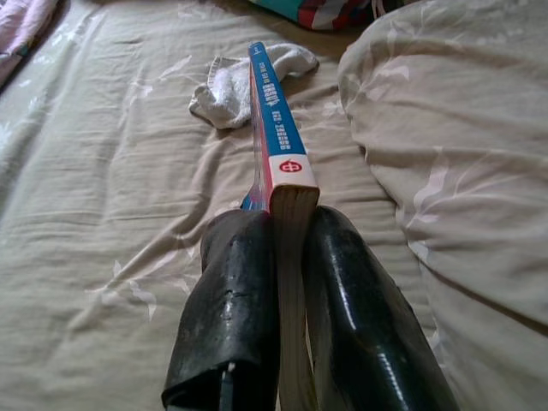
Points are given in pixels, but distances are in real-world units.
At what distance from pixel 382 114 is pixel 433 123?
0.243 feet

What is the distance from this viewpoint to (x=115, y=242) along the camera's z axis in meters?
0.412

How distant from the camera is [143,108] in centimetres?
56.0

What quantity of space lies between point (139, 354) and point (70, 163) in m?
0.323

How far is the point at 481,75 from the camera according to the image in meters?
0.327

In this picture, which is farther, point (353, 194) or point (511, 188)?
point (353, 194)

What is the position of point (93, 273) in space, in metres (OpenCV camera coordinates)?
(-0.204, 0.082, 0.390)

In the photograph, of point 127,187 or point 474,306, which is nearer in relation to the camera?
point 474,306

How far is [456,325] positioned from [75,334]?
0.354 metres

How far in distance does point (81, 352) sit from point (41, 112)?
44.5 centimetres

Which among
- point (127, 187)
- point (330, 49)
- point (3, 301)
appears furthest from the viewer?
point (330, 49)

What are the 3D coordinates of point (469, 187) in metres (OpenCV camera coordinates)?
(0.160, -0.012, 0.273)

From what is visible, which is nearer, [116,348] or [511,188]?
[511,188]

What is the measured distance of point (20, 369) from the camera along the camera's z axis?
1.096 feet

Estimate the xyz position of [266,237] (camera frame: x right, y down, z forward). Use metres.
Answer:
(-0.001, 0.008, 0.074)

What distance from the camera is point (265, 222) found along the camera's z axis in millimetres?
79

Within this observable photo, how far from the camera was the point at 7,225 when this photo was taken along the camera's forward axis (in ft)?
1.476

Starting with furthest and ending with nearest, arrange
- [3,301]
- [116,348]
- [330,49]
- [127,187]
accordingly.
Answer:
[330,49]
[127,187]
[3,301]
[116,348]

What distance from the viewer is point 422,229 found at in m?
0.292

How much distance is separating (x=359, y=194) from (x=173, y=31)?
52.7cm

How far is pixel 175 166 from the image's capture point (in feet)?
1.561

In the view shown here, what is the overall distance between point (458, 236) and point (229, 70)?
1.451 ft

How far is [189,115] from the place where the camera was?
1.750 feet
